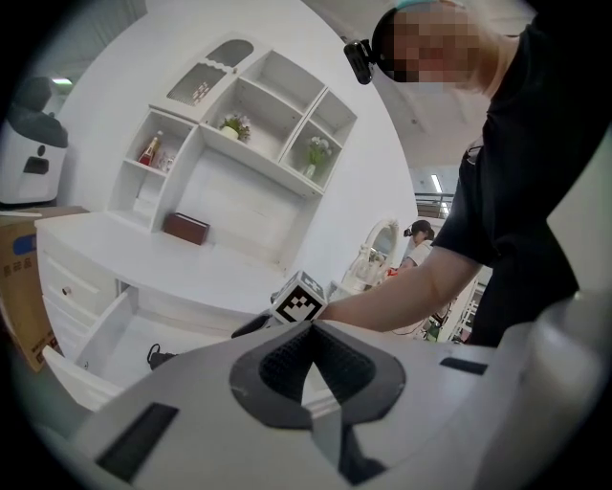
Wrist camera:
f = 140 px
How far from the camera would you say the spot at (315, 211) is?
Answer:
79.9cm
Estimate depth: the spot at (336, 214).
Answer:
114.5cm
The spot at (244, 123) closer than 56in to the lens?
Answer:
yep
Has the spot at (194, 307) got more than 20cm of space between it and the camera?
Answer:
yep
